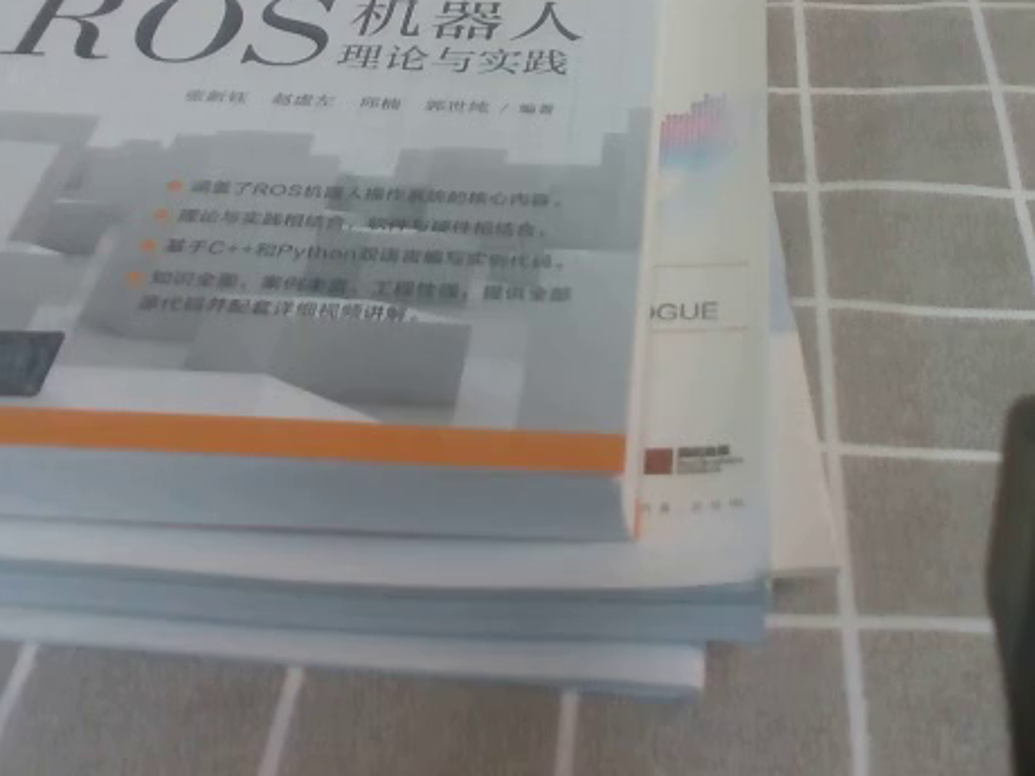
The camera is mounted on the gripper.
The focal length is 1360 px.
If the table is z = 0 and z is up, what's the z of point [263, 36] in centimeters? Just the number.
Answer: 4.1
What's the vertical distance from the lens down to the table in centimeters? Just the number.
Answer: 22.0
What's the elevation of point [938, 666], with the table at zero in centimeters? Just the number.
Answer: 0.0
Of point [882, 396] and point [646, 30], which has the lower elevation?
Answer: point [882, 396]
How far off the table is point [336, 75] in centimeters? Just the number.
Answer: 4.1
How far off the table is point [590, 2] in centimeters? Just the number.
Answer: 4.1
